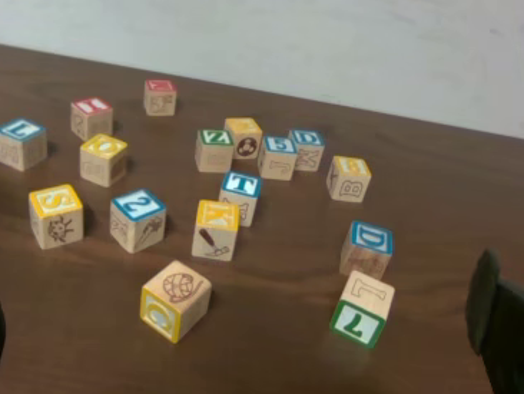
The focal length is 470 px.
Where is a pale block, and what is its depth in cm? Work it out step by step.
Pixel: (138, 208)
Endpoints: (138, 191), (138, 251)
Size in the image = 251 − 191 = 60 px
Actual size ≈ 4.3 cm
Distance = focal length × actual size / size in the image = 470 × 4.3 / 60 = 33.7 cm
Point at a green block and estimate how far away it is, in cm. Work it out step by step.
Pixel: (357, 324)
Endpoints: (334, 313), (379, 334)
Size in the image = √((379 − 334)² + (334 − 313)²) = 50 px
Actual size ≈ 3.0 cm
Distance = focal length × actual size / size in the image = 470 × 3.0 / 50 = 28.2 cm
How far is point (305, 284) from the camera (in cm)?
33.6
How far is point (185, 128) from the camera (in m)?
0.505
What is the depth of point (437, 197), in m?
0.470
